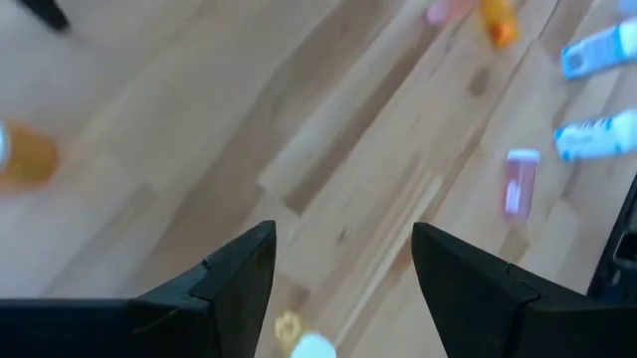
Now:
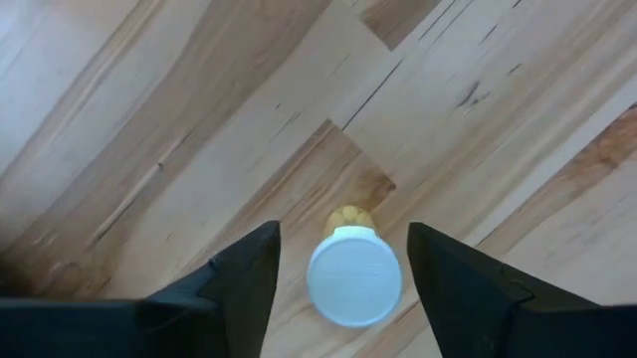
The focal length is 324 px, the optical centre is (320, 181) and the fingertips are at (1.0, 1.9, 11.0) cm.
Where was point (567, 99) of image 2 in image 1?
[386, 232]
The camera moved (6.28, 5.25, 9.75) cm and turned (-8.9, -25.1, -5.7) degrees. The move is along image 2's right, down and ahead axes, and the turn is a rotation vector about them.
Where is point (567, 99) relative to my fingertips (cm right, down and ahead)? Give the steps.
Match in image 1: (386, 232)
Lens distortion: small
Without the rotation = (386, 232) rotated by (8.9, 25.1, 5.7) degrees = (554, 201)
Disparity in y = 201 - 99 = 102 px
Pixels from centre = 201 - 181 = 20 px
Depth = (focal length × move down - pixels from centre × move ahead) / disparity = (324 × 5.25 - 20 × 9.75) / 102 = (1701 - 195) / 102 = 1506 / 102 = 14.8 cm
Right of the camera ≈ 11.5 cm
Down from the camera ≈ -3.8 cm
From the fingertips = (right, down, depth) - fingertips = (11.5, -3.8, 14.8) - (1.0, 1.9, 11.0) = (10.5, -5.7, 3.8) cm
Between the fingers? no
